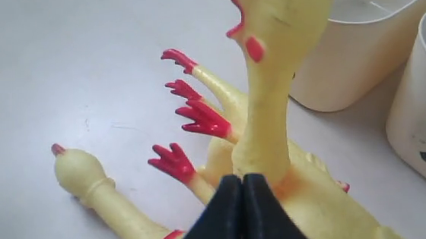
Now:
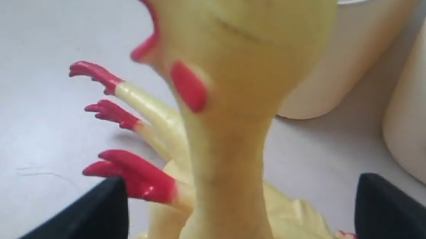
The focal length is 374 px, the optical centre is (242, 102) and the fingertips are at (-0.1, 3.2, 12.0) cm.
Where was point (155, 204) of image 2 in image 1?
[215, 140]
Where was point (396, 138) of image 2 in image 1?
[393, 130]
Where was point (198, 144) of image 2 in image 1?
[254, 82]
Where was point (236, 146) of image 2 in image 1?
[274, 83]
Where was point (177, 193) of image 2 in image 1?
[231, 131]
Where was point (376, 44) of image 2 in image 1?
[384, 60]
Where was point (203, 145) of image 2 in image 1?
[257, 82]
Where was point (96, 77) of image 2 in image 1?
[180, 61]
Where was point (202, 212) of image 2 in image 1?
[251, 127]
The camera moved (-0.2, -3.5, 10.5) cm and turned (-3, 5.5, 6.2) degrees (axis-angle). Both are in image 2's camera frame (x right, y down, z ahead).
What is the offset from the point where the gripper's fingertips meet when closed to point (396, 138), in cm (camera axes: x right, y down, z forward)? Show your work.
In image 1: (393, 130)
Lens distortion: small
Without the rotation = (393, 130) rotated by (3, -5.5, -6.2) degrees = (354, 96)
Shift in x = 354 - 396 = -42 px
Pixels from centre = 354 - 242 = 112 px
Depth = (focal length · move right - pixels from centre · move ahead) / shift = (374 · (-0.2) - 112 · 10.5) / (-42) = (-74.8 - 1176) / (-42) = -1250.8 / (-42) = 29.8 cm
Right of the camera = (x - centre x) · depth / focal length = (396 - 242) · 29.8 / 374 = 12.3 cm
Down from the camera = (y - centre y) · depth / focal length = (138 - 102) · 29.8 / 374 = 2.9 cm
Offset = (right, down, depth) - fingertips = (12.3, 2.9, 29.8) - (-0.1, 3.2, 12.0) = (12.4, -0.3, 17.8) cm
Would closing now pinch that exact spot? no
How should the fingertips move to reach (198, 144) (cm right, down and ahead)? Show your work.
In image 1: (254, 82)
Lens distortion: small
Without the rotation = (254, 82) rotated by (3, -5.5, -6.2) degrees = (215, 63)
Shift in y = 63 - 144 = -81 px
Pixels from centre = 63 - 102 = -39 px
Depth = (focal length · move down - pixels from centre · move ahead) / shift = (374 · (-3.5) - (-39) · 10.5) / (-81) = (-1309 - (-409.5)) / (-81) = -899.5 / (-81) = 11.1 cm
Right of the camera = (x - centre x) · depth / focal length = (198 - 242) · 11.1 / 374 = -1.3 cm
Down from the camera = (y - centre y) · depth / focal length = (144 - 102) · 11.1 / 374 = 1.2 cm
Offset = (right, down, depth) - fingertips = (-1.3, 1.2, 11.1) - (-0.1, 3.2, 12.0) = (-1.2, -2.0, -0.9) cm
Would closing now pinch that exact spot? no
